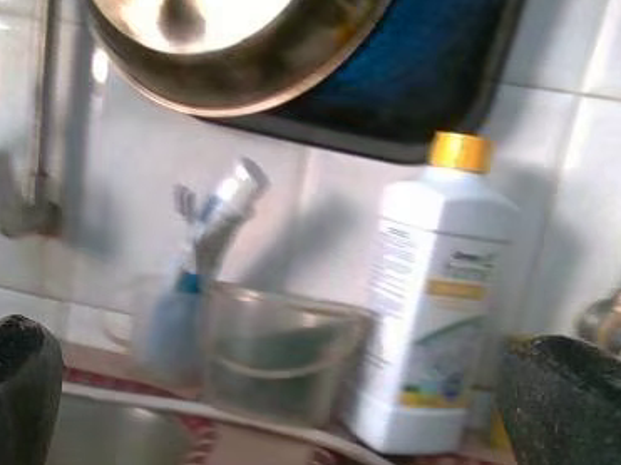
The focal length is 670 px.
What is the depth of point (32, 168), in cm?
55.7
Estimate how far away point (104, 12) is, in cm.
50.3
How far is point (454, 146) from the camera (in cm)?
46.1
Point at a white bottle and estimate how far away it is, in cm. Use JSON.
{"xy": [444, 219], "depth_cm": 44.2}
